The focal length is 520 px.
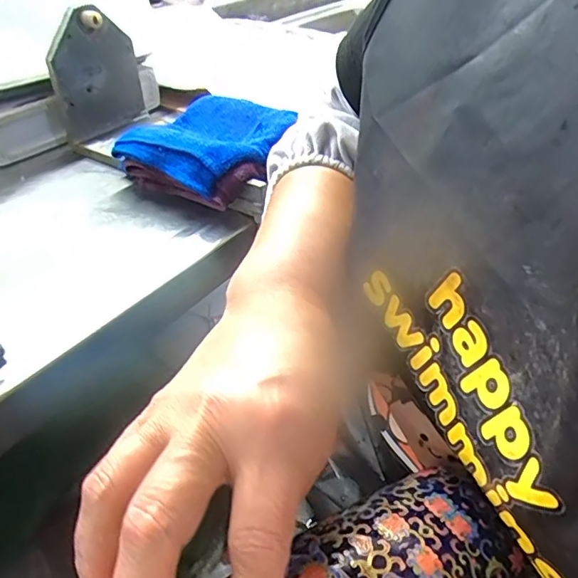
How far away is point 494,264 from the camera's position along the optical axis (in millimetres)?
199

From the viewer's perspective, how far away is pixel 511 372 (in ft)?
0.634

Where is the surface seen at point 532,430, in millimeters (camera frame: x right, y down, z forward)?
(84, 49, 181)

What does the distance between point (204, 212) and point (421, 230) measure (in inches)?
10.37

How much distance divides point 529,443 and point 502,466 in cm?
1.7

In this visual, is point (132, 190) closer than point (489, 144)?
No

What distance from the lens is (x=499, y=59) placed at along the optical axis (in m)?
0.193

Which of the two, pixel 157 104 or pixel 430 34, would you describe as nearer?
pixel 430 34

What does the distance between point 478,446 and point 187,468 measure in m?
0.113

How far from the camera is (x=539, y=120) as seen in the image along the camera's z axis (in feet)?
0.593

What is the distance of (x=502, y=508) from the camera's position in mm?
201

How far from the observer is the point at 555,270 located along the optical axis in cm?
17.5

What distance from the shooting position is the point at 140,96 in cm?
62.3

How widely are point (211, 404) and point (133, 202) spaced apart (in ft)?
1.054

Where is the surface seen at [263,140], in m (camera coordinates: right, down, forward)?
(-0.023, -0.133, 0.468)

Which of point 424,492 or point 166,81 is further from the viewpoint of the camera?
point 166,81

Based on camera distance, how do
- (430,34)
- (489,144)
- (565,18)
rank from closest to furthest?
(565,18) → (489,144) → (430,34)

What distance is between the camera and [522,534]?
0.644 ft

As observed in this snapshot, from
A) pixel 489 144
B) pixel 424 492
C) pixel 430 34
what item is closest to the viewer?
pixel 489 144

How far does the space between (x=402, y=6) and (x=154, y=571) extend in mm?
239

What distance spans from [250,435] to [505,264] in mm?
112

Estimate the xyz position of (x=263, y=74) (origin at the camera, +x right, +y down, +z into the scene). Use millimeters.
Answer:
(-46, -389, 948)

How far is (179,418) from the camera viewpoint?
0.191 meters
